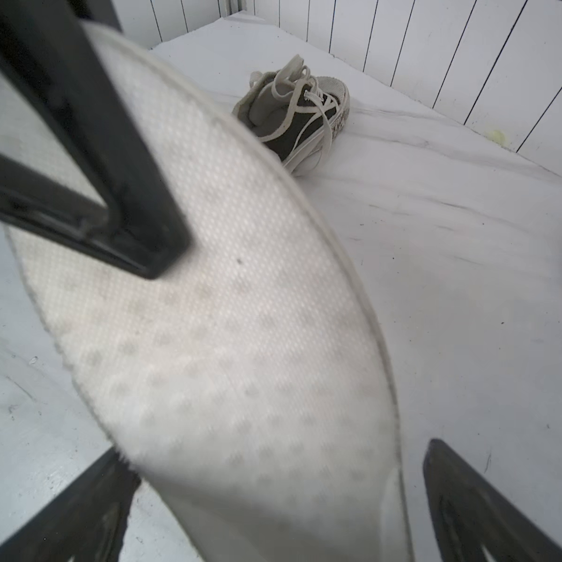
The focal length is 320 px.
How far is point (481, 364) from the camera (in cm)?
27.6
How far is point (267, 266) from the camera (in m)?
0.067
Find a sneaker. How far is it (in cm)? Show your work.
Position in the image: (293, 106)
Opposite edges: (250, 87), (334, 137)
Span in pixels = sqrt((334 - 250)**2 + (137 - 87)**2) = 98 px
Actual span ~ 10.9 cm
Distance = focal length * actual span / span in pixels = 320 * 10.9 / 98 = 35.6 cm
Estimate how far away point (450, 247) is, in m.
0.342
